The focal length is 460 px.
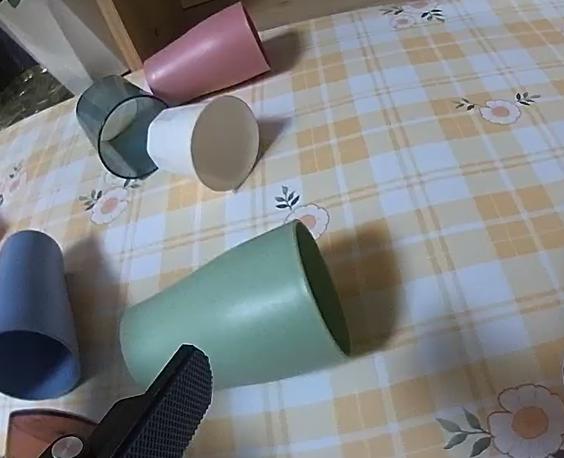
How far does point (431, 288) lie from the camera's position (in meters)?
0.24

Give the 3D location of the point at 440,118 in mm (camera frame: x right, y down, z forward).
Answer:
(114, -82, 319)

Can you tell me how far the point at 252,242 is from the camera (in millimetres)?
216

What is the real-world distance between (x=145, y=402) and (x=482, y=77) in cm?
35.0

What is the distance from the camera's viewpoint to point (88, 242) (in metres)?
0.35

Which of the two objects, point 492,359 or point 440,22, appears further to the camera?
point 440,22

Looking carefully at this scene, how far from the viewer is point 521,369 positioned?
0.20 meters

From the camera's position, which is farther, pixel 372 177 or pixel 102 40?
pixel 102 40

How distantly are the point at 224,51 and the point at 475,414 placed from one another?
1.103ft

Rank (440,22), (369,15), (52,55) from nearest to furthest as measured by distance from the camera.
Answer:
1. (440,22)
2. (369,15)
3. (52,55)

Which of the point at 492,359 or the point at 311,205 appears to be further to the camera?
the point at 311,205

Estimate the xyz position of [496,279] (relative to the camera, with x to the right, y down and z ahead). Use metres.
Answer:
(0.115, 0.028, 0.232)

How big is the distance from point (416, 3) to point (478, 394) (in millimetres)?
405

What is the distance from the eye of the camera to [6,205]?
1.423 feet

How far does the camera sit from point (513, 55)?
34.5cm

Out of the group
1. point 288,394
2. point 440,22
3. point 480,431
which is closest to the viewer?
point 480,431

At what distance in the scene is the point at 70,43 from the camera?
48.2 cm

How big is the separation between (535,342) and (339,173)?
0.557 ft

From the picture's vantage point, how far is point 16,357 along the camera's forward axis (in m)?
0.28

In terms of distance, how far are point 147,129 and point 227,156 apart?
78 mm

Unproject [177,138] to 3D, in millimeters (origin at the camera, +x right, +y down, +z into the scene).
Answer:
(-72, -60, 305)

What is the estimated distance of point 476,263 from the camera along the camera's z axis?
9.52 inches

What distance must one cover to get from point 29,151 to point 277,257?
0.43m
